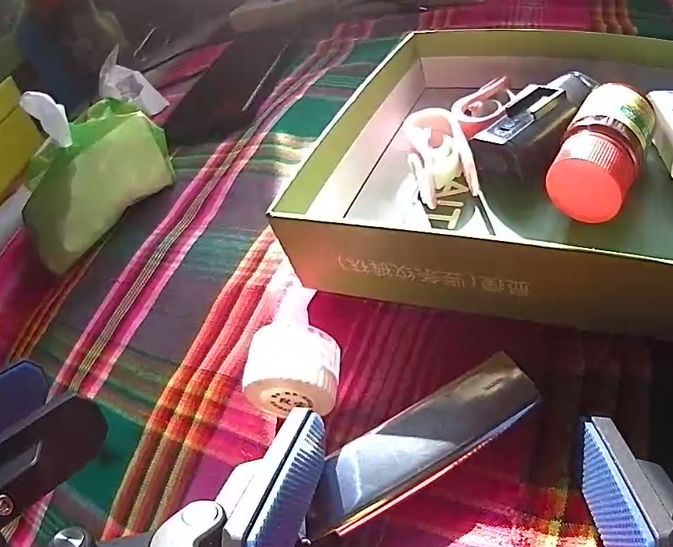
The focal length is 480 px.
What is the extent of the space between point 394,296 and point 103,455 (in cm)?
12.5

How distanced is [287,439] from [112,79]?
381 mm

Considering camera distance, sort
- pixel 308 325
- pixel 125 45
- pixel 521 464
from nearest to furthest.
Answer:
1. pixel 521 464
2. pixel 308 325
3. pixel 125 45

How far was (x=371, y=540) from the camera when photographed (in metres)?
0.11

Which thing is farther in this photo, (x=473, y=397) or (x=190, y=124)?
(x=190, y=124)

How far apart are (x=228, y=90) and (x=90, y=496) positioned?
0.865 ft

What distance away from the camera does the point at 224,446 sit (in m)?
0.14

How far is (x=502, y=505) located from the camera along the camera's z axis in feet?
0.35

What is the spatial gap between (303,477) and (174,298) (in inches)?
4.76

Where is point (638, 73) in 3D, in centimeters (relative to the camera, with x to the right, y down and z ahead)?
(13.7, -9.8, 18.1)

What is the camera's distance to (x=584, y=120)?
0.474 ft

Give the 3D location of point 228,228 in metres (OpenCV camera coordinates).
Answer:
(-0.051, -0.020, 0.219)

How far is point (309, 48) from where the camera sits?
0.35 meters

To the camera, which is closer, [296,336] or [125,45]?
[296,336]

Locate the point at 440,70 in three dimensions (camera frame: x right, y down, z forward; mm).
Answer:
(51, -108, 233)

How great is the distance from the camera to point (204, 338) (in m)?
0.18

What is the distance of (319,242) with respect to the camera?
14.7 cm

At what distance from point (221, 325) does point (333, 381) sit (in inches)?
2.57

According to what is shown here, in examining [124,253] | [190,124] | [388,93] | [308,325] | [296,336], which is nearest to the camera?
[296,336]

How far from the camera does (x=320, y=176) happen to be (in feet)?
0.56

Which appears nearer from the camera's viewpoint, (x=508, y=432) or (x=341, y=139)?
(x=508, y=432)

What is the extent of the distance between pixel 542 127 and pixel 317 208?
0.09m

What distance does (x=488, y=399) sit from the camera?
0.12m
